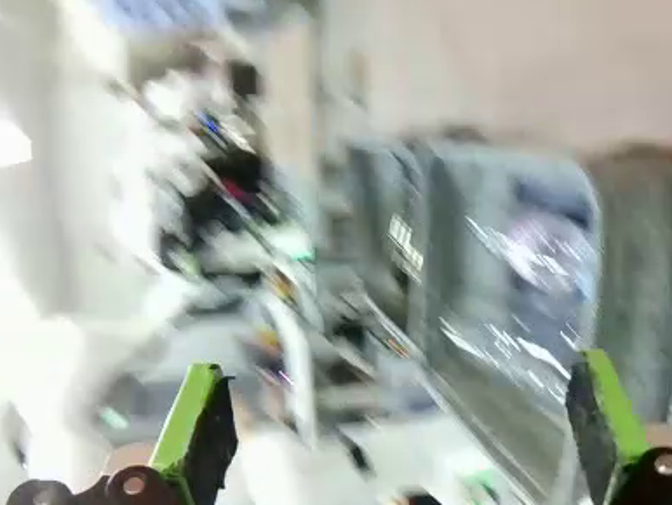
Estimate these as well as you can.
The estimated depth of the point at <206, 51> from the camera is 4.6m.
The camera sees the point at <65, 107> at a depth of 4.9m.
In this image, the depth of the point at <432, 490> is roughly 0.9m.
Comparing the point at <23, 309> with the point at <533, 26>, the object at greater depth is the point at <23, 309>.
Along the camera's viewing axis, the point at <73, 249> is 5.1m out.
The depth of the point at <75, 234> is 5.0m.
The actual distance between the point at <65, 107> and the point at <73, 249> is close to 1.2m.
